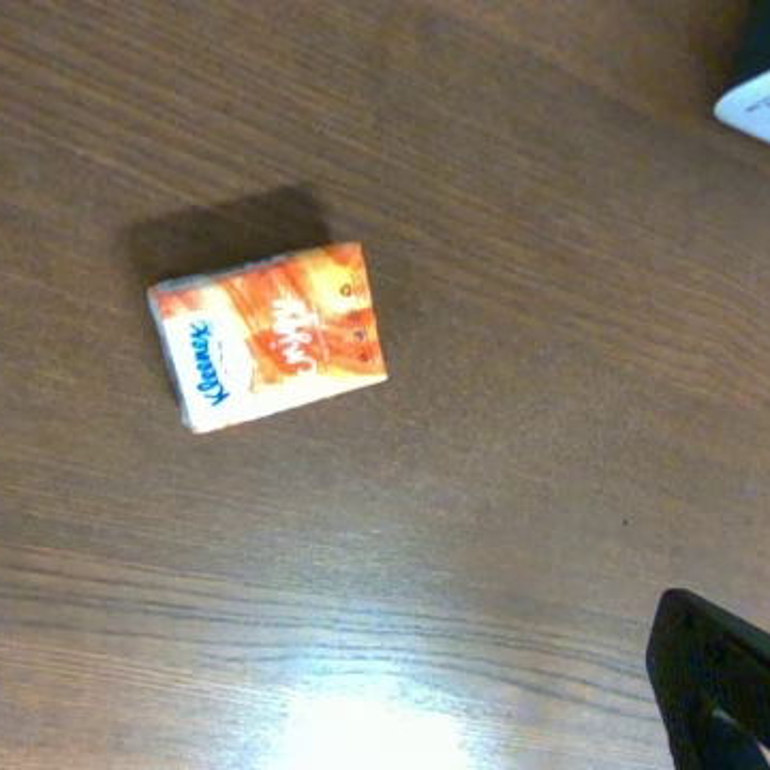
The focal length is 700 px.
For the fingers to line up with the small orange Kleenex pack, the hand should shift 1.6 centimeters left.
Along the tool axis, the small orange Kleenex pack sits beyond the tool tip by 15.5 centimeters.
